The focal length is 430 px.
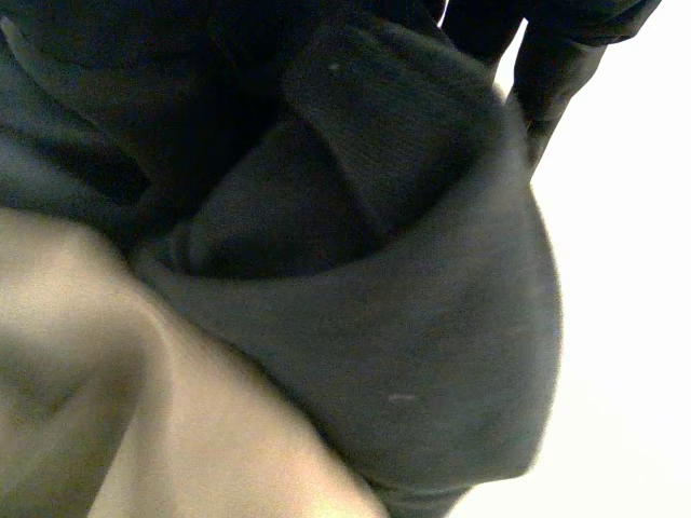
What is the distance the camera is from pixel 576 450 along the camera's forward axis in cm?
52.0

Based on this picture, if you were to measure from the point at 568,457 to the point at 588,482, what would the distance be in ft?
0.130

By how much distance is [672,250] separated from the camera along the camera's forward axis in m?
0.575

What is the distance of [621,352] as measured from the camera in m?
0.545

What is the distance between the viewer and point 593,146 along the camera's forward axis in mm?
584

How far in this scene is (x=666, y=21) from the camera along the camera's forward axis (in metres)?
0.630

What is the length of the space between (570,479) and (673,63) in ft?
1.984

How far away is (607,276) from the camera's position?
1.830ft

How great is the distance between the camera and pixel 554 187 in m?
0.567

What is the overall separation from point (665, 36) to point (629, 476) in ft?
2.040

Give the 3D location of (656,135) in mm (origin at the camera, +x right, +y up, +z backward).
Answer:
(448, 171, -599)

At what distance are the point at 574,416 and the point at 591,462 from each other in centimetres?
5.8

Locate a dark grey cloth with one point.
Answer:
(433, 323)

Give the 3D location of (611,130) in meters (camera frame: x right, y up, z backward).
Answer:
(0.379, 0.176, -0.591)

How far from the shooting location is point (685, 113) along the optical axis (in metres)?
0.610

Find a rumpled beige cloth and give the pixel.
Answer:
[163,410]
